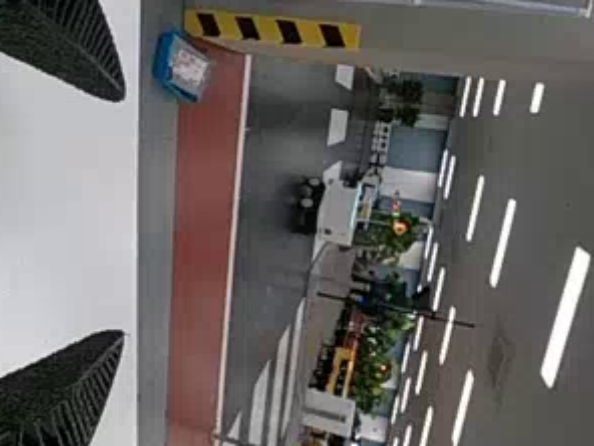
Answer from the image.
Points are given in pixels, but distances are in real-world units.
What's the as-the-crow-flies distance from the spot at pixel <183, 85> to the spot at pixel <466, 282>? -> 7.35m
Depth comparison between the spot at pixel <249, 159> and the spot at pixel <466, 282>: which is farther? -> the spot at pixel <466, 282>
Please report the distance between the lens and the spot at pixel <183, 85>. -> 1.87m
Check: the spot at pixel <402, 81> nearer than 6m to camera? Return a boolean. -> false
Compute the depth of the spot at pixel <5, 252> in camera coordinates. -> 0.28m
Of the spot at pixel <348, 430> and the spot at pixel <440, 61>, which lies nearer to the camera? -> the spot at pixel <440, 61>
